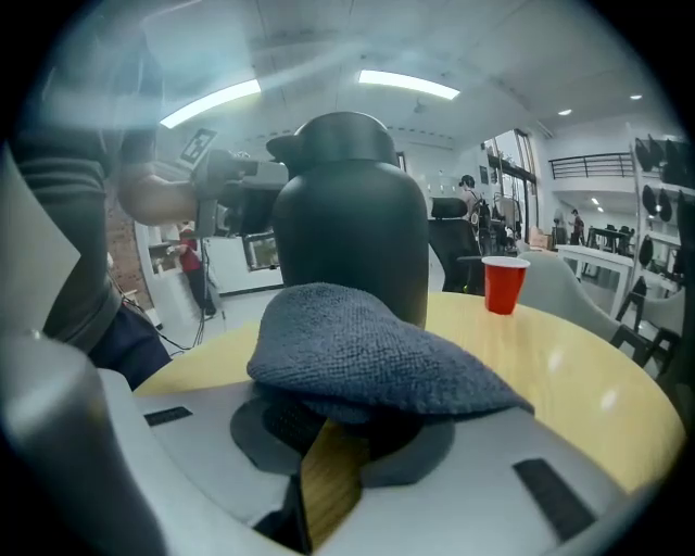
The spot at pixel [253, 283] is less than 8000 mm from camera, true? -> yep
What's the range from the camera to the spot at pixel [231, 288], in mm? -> about 3094 mm
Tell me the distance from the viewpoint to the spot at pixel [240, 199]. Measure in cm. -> about 17.7 cm
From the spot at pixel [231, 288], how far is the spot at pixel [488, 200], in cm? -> about 646.4 cm
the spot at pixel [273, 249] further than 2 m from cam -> yep
